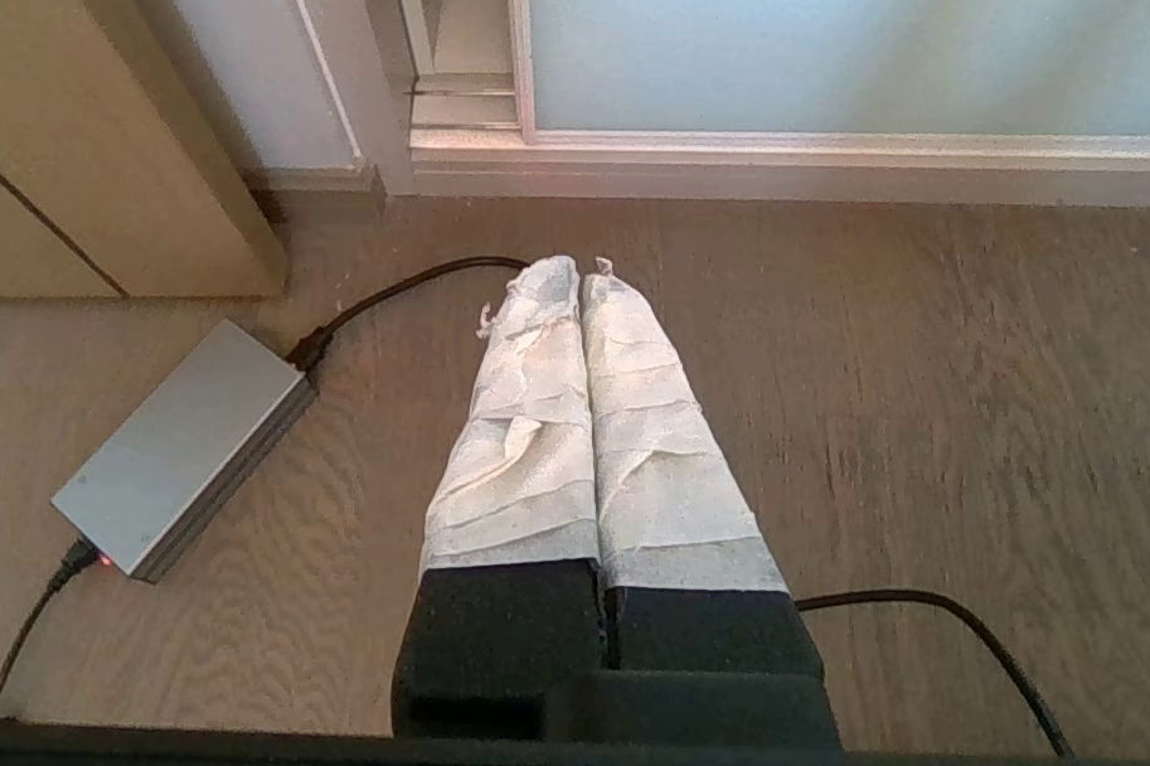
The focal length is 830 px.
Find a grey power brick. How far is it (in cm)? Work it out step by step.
Location: (183, 446)
Endpoints: (96, 551), (269, 349)
Apparent span = √((269 - 96)² + (551 - 349)²) = 266 px
Real span ≈ 21.5 cm
Distance from the camera = focal length · real span / apparent span = 830 · 21.5 / 266 = 67.1 cm
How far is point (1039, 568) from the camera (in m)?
0.68
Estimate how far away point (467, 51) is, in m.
0.84
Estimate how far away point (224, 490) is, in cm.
72.4
